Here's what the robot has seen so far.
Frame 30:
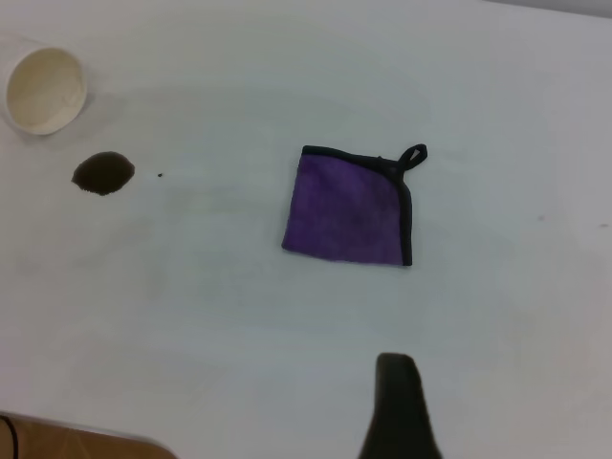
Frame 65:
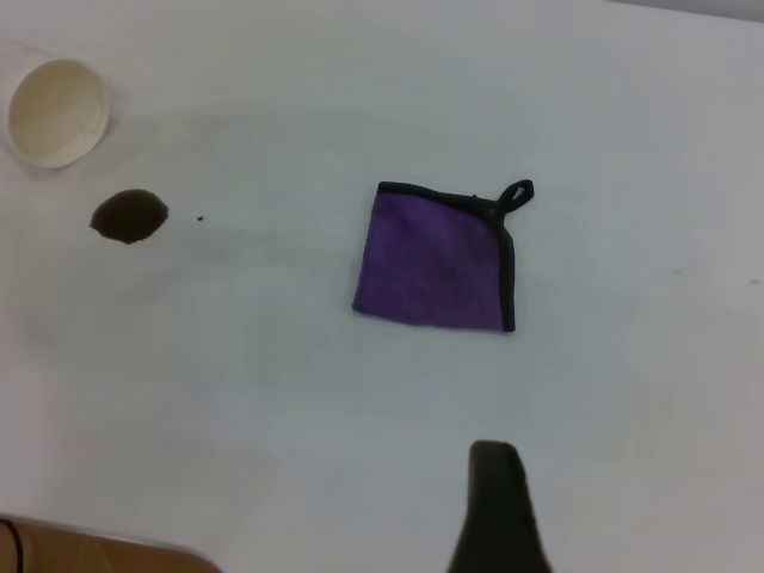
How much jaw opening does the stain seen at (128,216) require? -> roughly 5.1 cm
